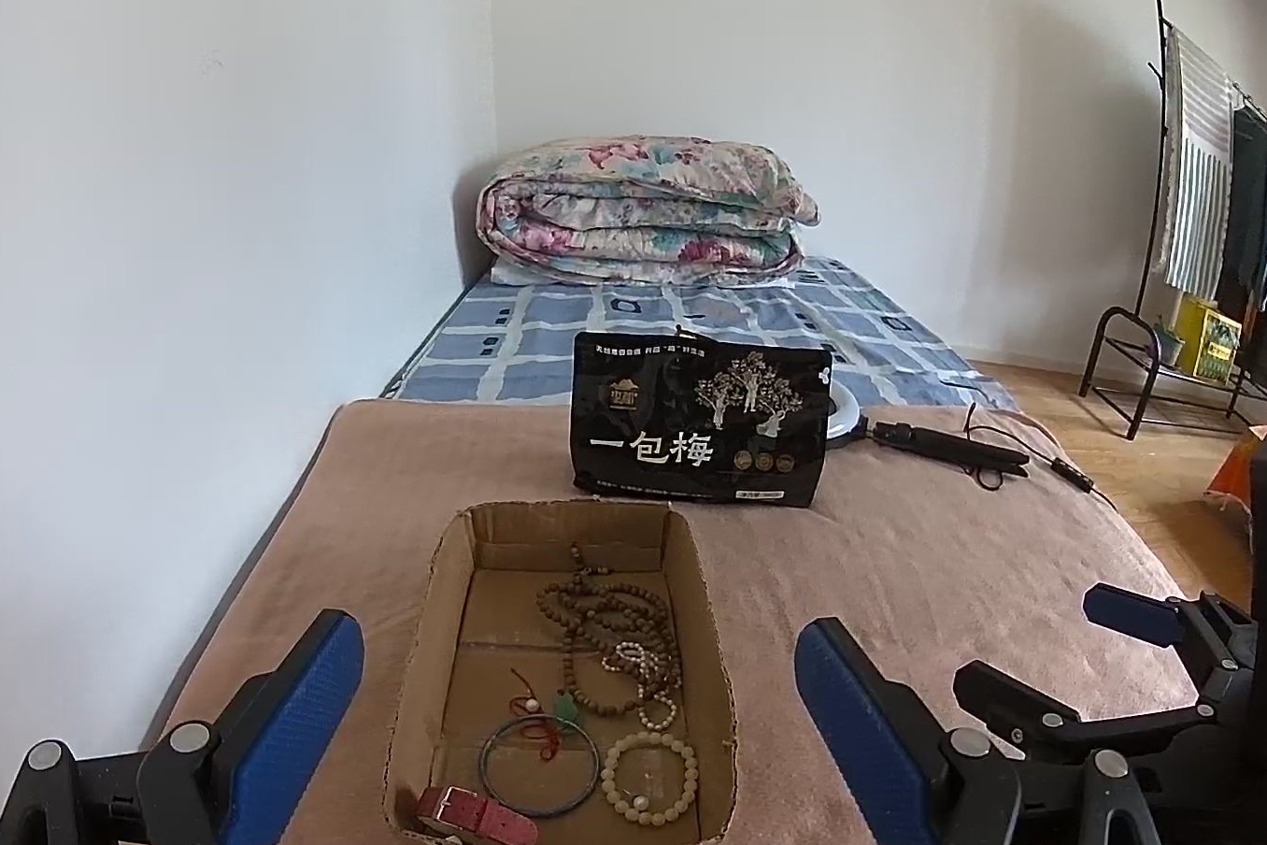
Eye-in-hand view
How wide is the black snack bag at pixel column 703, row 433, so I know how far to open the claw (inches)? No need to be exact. The physical width of the black snack bag at pixel column 703, row 433 comes out to 6 inches.
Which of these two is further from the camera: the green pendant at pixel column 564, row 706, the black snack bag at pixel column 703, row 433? Given the green pendant at pixel column 564, row 706 and the black snack bag at pixel column 703, row 433, the farther one from the lens is the black snack bag.
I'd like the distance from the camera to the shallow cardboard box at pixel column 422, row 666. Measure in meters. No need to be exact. The z-distance from the camera to the shallow cardboard box at pixel column 422, row 666 is 0.32 meters.
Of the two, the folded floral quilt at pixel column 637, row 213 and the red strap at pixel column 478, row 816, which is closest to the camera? Checking the folded floral quilt at pixel column 637, row 213 against the red strap at pixel column 478, row 816, the one with less depth is the red strap.
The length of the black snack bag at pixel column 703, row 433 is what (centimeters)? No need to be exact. End to end, the black snack bag at pixel column 703, row 433 spans about 24 centimeters.
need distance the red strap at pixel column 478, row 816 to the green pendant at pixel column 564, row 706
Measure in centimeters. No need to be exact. Measured point to point, the red strap at pixel column 478, row 816 and the green pendant at pixel column 564, row 706 are 12 centimeters apart.
